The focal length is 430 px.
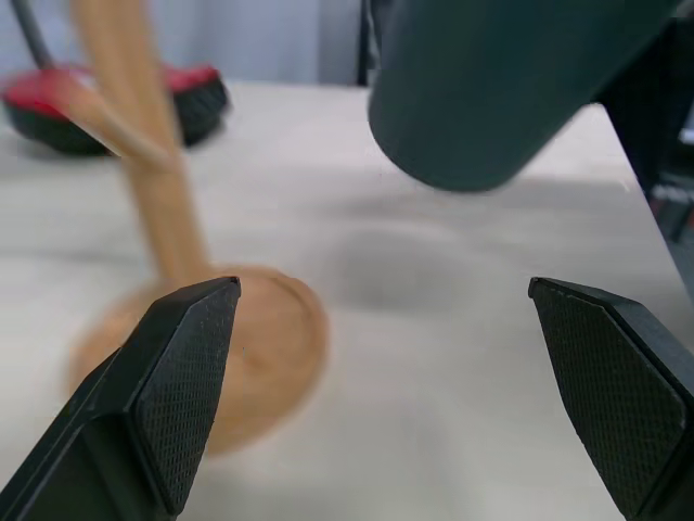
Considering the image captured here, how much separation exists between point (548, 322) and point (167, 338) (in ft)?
0.253

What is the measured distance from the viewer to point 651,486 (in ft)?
0.201

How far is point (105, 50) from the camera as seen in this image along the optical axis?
0.134 meters

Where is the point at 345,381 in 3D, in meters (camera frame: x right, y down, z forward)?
(-0.001, 0.058, 0.208)

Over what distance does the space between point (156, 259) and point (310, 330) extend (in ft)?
0.275

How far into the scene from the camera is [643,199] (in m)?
0.364

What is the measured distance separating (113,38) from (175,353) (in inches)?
4.61

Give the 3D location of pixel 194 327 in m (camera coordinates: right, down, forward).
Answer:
(-0.027, 0.012, 0.075)

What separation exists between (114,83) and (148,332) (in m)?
0.108

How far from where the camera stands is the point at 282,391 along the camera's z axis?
0.195 meters

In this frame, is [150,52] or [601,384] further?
[150,52]

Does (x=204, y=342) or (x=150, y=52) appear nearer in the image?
(x=204, y=342)

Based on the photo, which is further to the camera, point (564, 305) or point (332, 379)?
point (332, 379)

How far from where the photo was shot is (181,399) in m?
0.068

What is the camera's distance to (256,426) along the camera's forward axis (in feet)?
0.606

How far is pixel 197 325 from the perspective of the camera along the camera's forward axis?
0.076 metres

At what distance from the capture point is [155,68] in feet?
0.480
